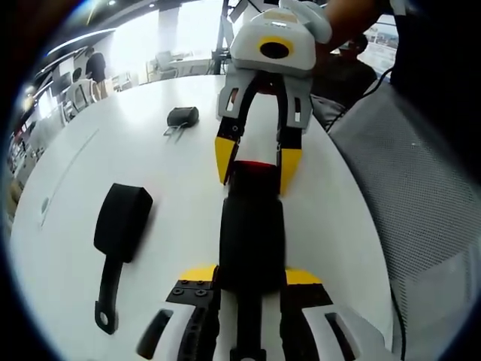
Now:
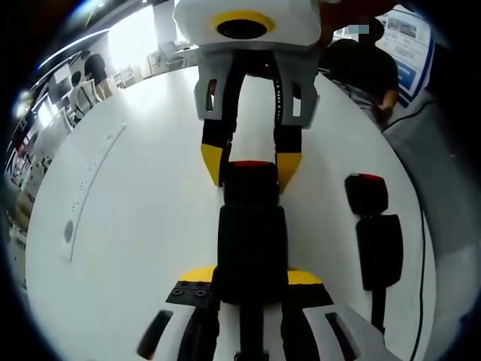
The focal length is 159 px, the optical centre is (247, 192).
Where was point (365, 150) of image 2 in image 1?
hidden
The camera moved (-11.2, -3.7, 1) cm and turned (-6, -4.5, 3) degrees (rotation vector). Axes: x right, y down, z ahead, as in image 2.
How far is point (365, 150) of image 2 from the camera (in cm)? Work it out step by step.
Same point in image 1: hidden, so can't triangulate
Depth ≈ 21.1 cm
